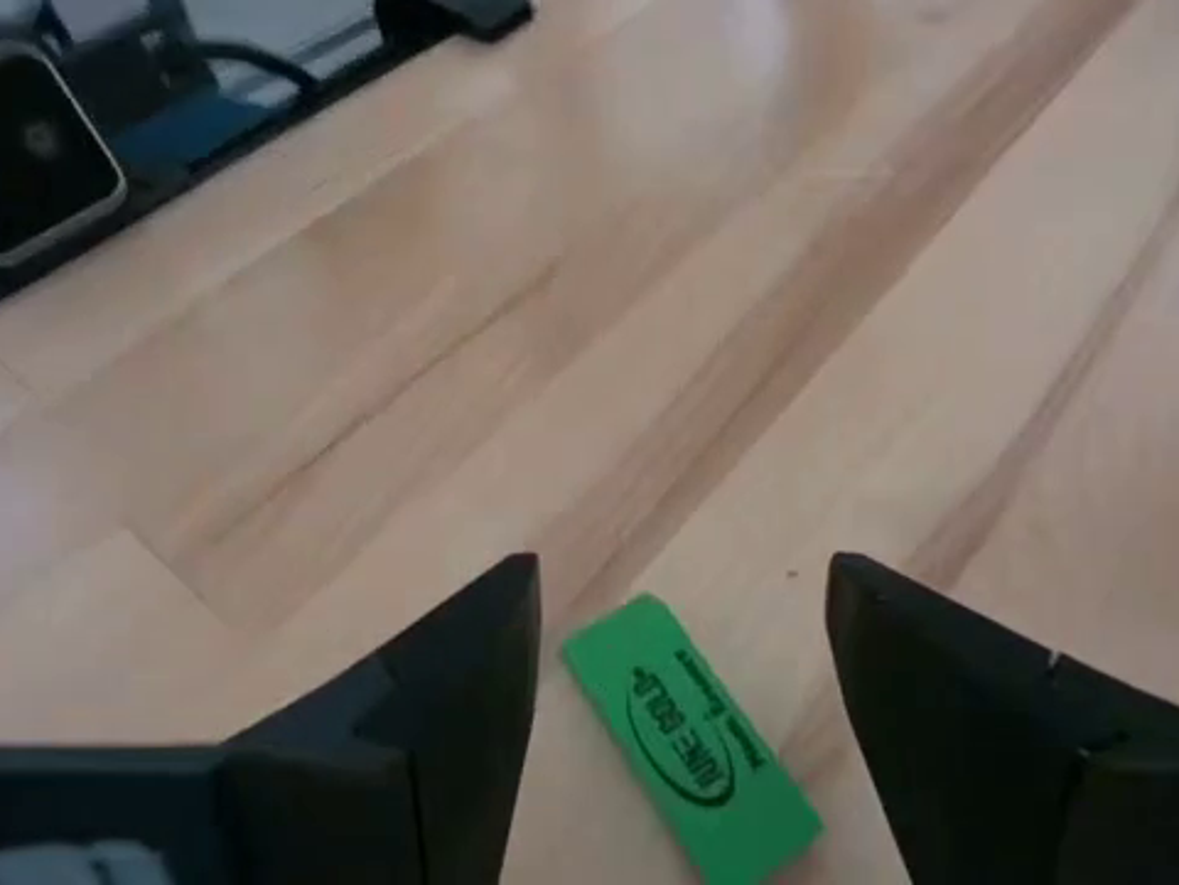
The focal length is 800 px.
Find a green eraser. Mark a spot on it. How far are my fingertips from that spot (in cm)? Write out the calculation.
Where the fingertips would meet: at (681, 585), depth ≈ 10.9 cm
Green eraser: at (740, 814), depth ≈ 11.7 cm
Ahead = object depth − fingertip depth = 11.7 − 10.9 = 0.8 cm
Right of the fingertips ≈ 1.0 cm
Down from the fingertips ≈ 3.5 cm
Straight-line distance = √(ahead² + right² + down²) = √(0.8² + 1.0² + 3.5²) = 3.7 cm
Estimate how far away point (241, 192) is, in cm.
23.1
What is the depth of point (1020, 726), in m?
0.06
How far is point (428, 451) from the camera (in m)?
0.17
